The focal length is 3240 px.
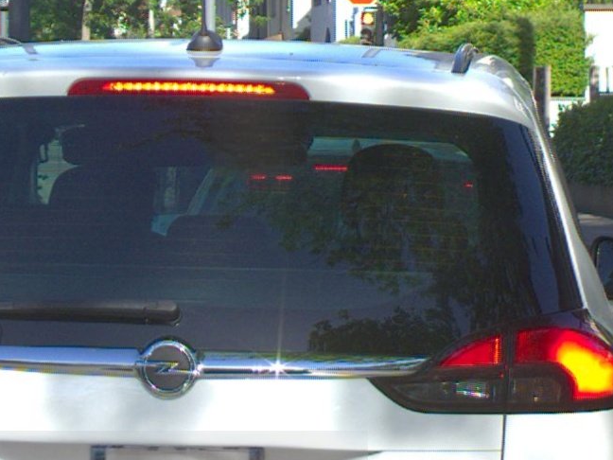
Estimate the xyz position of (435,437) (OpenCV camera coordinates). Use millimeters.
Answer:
(230, 369, 5833)

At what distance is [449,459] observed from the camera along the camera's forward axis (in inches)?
231

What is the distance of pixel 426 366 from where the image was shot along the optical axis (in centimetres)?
585

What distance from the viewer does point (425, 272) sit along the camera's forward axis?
5.90 metres

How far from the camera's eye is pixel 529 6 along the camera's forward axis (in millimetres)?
50172

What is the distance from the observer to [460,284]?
588 centimetres

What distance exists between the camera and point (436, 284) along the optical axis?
5.89 m

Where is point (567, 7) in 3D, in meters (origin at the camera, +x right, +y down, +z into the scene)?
(4.58, -3.90, 57.18)

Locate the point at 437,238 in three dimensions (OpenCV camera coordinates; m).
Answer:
(0.24, 0.01, 5.91)

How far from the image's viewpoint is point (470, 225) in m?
5.96

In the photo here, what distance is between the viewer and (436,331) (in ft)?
19.5

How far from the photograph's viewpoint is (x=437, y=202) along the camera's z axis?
19.3ft
